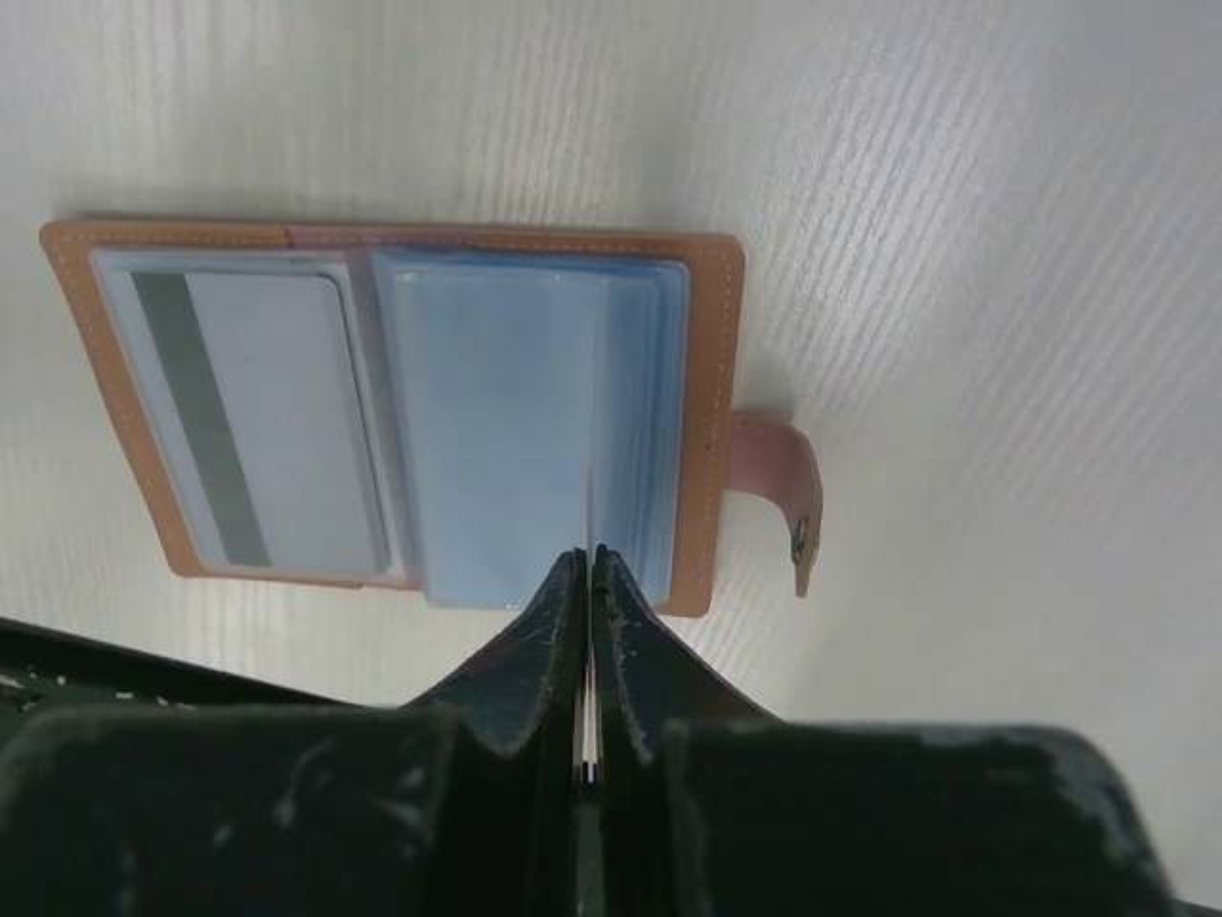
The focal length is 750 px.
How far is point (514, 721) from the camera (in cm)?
7.0
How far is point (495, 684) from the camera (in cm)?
8.2
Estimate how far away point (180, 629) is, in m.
0.24
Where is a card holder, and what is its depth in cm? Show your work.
Position in the image: (430, 409)
Endpoints: (107, 404), (790, 429)
Apparent size = √((790 - 107)² + (429 - 404)²) = 683 px
True size ≈ 17.3 cm
Depth = focal length × true size / apparent size = 750 × 17.3 / 683 = 19.0 cm
